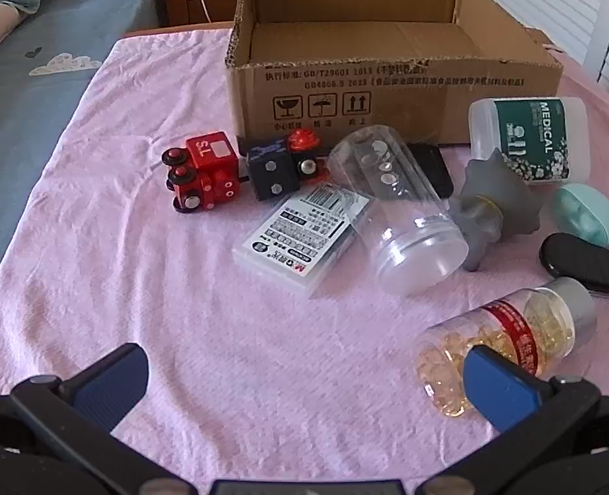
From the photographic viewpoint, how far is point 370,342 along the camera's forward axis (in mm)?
257

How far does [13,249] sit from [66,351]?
0.355ft

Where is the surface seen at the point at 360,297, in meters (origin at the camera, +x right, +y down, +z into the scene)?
(0.032, 0.029, 0.278)

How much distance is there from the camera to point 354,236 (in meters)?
0.305

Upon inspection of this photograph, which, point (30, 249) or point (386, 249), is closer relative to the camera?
point (386, 249)

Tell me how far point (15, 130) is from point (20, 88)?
5.20 inches

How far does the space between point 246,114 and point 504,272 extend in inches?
8.04

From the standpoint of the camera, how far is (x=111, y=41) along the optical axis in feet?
2.420

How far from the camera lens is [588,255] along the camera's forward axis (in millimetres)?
277

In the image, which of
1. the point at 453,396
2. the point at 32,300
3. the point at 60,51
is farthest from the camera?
the point at 60,51

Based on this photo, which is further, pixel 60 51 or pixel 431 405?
pixel 60 51

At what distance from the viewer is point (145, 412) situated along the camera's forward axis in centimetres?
22.8

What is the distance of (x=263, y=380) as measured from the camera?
24.2 centimetres

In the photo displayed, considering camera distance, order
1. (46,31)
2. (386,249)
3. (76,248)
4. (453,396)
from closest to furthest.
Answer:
(453,396) < (386,249) < (76,248) < (46,31)

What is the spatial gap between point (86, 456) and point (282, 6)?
52.7 centimetres

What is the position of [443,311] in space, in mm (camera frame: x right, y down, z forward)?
(79, 37, 269)

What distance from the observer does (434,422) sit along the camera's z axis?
22.4cm

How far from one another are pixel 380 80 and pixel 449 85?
0.172 ft

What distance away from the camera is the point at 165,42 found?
20.24 inches

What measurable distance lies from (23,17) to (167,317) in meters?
0.923

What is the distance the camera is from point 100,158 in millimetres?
372

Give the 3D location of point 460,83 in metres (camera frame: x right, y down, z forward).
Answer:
(0.113, -0.118, 0.324)

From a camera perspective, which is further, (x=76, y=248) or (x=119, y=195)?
(x=119, y=195)
